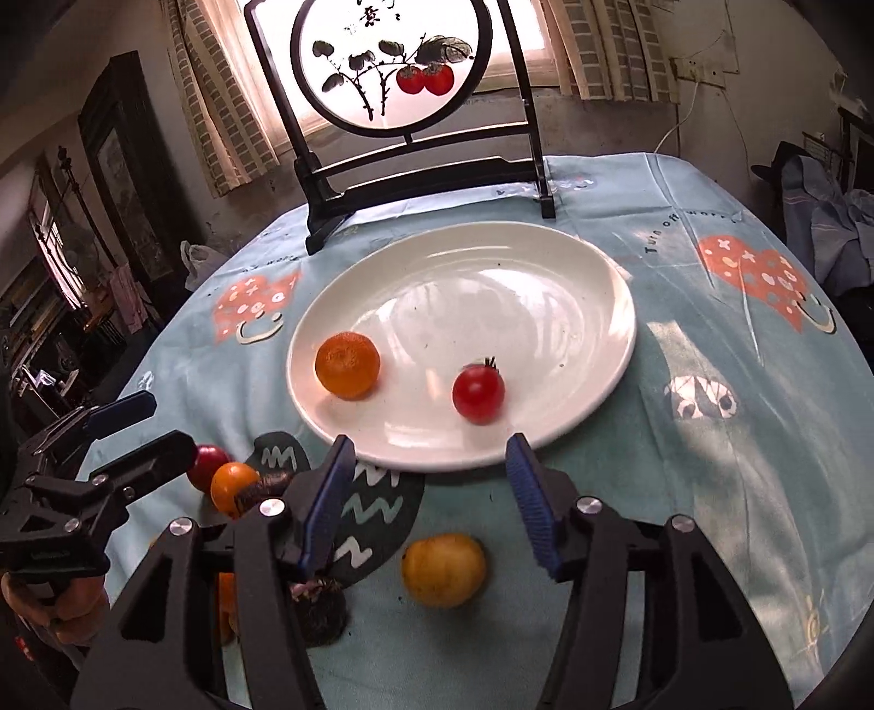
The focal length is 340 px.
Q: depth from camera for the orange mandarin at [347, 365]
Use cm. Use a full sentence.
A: The orange mandarin at [347, 365] appears at a camera distance of 21.5 centimetres.
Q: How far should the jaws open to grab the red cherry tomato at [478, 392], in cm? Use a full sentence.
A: For the red cherry tomato at [478, 392], the width is 3.0 centimetres.
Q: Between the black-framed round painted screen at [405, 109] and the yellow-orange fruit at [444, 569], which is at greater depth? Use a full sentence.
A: Of the black-framed round painted screen at [405, 109] and the yellow-orange fruit at [444, 569], the one farther from the camera is the black-framed round painted screen.
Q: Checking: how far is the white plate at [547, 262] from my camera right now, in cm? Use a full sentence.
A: The estimated depth of the white plate at [547, 262] from the camera is 27.5 centimetres.
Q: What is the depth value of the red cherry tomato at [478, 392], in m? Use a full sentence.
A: The range from the camera to the red cherry tomato at [478, 392] is 0.179 metres.
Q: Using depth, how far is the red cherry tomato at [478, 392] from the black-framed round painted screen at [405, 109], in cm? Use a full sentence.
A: The estimated distance from the black-framed round painted screen at [405, 109] to the red cherry tomato at [478, 392] is 40.2 centimetres.
